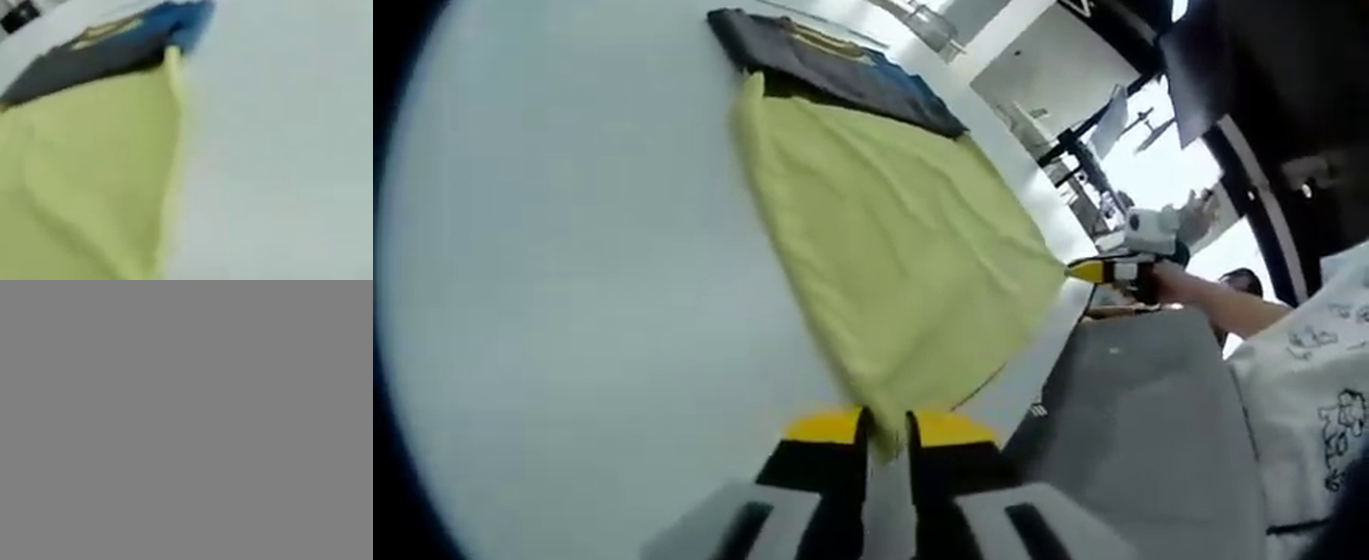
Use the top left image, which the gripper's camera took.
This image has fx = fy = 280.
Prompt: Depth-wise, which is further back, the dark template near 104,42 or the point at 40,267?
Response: dark template near 104,42

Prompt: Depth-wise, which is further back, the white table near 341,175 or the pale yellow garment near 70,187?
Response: pale yellow garment

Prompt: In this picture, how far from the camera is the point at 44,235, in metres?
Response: 0.161

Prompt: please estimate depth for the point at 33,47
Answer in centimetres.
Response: 64.1

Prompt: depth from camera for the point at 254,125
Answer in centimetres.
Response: 17.7

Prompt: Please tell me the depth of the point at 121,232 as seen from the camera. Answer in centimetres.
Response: 14.6

